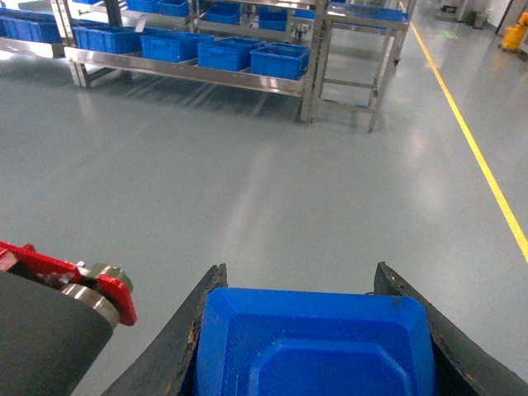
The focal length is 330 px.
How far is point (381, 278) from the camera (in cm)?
7.7
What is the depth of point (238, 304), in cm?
6.7
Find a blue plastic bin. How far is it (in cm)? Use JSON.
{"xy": [283, 61], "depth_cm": 229.3}
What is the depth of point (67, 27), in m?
2.525
